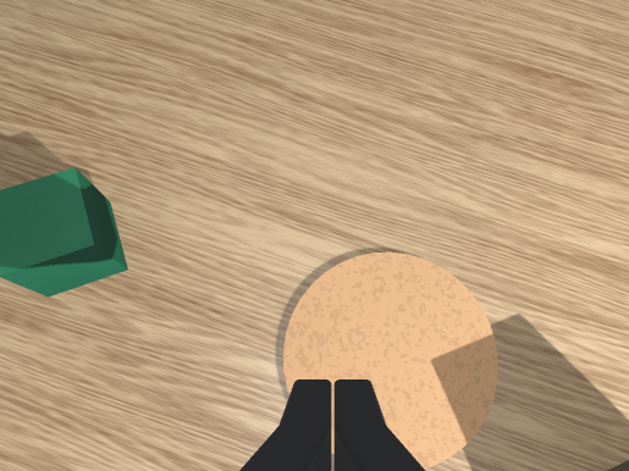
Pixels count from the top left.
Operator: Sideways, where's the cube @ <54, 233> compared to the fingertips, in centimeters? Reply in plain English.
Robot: The left/right gap between the gripper fingers and the cube @ <54, 233> measures 12.1 cm to the left.
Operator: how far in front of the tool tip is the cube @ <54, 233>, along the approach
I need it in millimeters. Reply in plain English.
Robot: The remaining forward travel before the fingers are even with the cube @ <54, 233> is 93 mm.
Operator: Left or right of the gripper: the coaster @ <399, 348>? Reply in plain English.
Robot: The side of the gripper that the coaster @ <399, 348> is on is the right.
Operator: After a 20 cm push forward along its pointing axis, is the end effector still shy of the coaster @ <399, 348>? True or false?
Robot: False.
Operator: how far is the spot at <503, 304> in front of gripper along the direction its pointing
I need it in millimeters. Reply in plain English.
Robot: The approach depth from the fingertips to the spot at <503, 304> is about 121 mm.
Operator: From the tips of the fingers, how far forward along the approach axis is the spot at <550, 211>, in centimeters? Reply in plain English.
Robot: Along the gripper's pointing direction, the spot at <550, 211> lies ahead of the fingertips by 15.0 cm.
